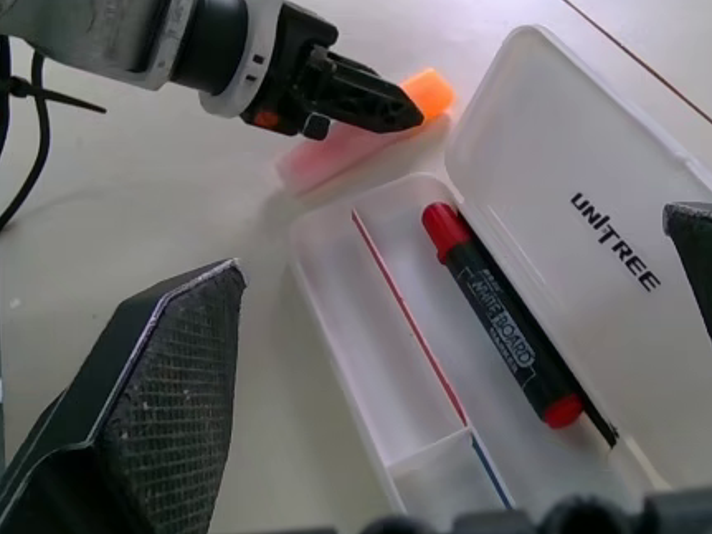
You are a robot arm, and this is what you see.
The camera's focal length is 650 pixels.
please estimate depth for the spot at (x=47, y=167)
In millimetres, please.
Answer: 380 millimetres
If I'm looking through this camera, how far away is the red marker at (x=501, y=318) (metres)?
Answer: 0.279 metres
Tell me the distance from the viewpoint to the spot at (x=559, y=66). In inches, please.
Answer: 10.9 inches
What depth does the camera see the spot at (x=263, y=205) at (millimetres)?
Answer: 350 millimetres
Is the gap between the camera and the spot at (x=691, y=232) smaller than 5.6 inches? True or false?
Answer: true
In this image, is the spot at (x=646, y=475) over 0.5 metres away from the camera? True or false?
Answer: false
